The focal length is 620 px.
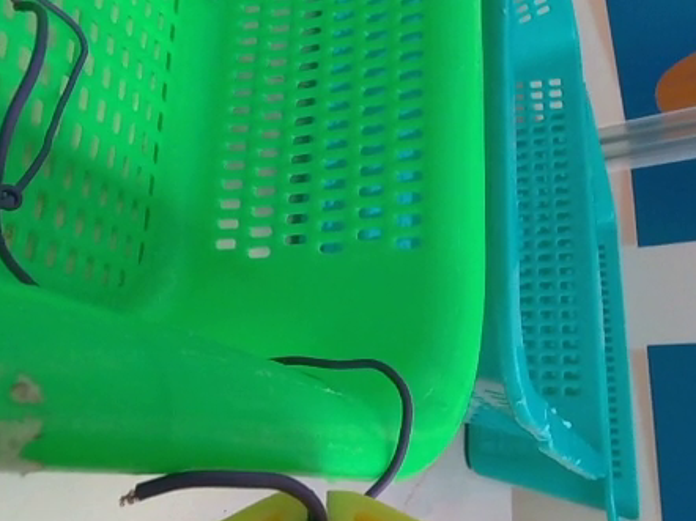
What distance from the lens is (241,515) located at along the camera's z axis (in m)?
0.080

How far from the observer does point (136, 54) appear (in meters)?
0.198

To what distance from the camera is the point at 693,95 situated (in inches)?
26.38

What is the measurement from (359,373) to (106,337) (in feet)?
0.306

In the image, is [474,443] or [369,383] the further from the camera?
[474,443]

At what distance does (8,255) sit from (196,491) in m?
0.103

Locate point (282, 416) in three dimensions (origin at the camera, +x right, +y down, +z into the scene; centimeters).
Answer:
(-0.9, 2.2, 8.6)

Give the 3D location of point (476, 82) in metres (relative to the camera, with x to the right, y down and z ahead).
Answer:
(0.041, -0.057, 0.204)

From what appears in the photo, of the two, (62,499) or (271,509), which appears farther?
(62,499)

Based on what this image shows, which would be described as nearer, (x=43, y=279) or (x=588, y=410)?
(x=43, y=279)

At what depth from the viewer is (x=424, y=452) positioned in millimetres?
139

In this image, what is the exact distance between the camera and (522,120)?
1.621ft

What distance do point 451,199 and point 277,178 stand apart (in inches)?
2.27

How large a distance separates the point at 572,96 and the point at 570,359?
0.205 m

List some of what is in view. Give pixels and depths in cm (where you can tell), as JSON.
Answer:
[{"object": "dark purple-black cable", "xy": [405, 424]}, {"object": "green basket", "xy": [120, 391], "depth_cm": 5.9}]

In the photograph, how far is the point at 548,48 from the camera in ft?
1.640

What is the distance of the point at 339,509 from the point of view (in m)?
0.083

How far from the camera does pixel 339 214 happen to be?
0.195m
